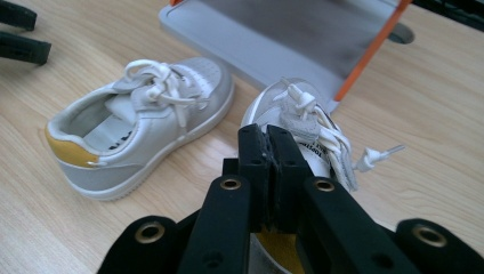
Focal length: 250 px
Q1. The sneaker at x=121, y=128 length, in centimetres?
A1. It comes to about 14.9 centimetres.

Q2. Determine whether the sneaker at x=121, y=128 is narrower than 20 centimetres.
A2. Yes.

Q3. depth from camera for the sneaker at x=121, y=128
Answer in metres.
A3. It's roughly 0.195 metres from the lens.

